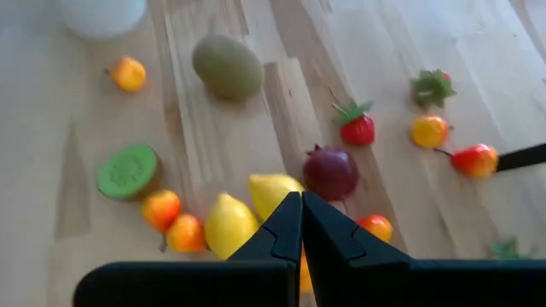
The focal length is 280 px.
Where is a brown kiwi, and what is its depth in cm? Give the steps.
Location: (227, 66)
Opposite edges: (200, 40), (254, 94)
Size in pixels = sqrt((254 - 200)^2 + (94 - 40)^2) = 76 px
Actual size ≈ 6.8 cm
Distance from the camera = focal length * actual size / size in pixels = 280 * 6.8 / 76 = 25.1 cm
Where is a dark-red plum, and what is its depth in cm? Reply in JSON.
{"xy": [331, 171], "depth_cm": 22.4}
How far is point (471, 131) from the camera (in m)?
0.279
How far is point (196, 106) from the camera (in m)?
0.281
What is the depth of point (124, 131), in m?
0.271
